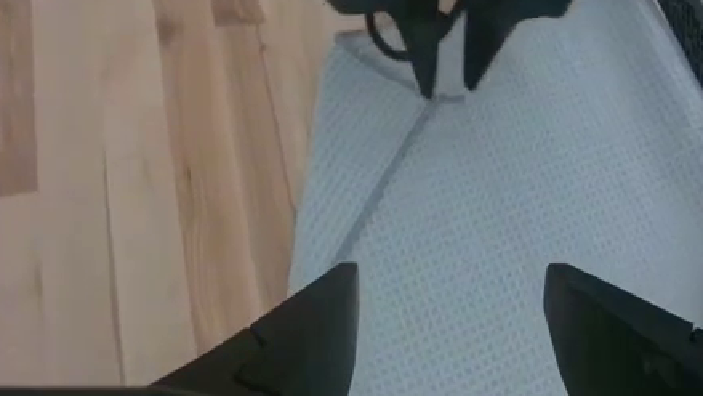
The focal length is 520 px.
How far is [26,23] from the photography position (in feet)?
1.365

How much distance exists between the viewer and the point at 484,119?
0.413 metres

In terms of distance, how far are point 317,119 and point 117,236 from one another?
0.529 feet

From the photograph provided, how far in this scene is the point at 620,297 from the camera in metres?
0.083

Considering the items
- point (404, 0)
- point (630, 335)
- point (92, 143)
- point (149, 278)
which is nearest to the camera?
point (630, 335)

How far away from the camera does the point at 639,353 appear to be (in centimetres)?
6.7

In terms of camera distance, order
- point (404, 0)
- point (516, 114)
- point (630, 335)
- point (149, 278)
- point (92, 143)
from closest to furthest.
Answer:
1. point (630, 335)
2. point (404, 0)
3. point (149, 278)
4. point (92, 143)
5. point (516, 114)

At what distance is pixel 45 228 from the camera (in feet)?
1.198

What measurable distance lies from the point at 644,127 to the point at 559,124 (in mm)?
78

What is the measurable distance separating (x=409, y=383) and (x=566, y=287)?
274 mm

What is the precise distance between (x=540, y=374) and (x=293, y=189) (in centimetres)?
21.7

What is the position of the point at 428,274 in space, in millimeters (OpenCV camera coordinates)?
(55, 55, 368)

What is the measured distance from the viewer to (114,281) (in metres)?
0.356

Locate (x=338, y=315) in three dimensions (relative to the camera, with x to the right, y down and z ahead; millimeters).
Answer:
(-2, 19, 84)

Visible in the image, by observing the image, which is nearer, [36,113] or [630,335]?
[630,335]

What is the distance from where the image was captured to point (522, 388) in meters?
0.346

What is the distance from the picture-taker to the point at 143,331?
0.347 m

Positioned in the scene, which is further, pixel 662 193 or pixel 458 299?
pixel 662 193

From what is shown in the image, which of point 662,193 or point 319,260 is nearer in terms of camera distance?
point 319,260

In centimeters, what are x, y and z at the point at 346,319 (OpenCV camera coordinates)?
(-0.1, 2.1, 9.0)

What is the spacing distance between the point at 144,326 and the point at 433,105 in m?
0.261

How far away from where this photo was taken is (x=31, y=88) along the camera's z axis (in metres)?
0.398

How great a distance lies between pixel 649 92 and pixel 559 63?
0.267 feet
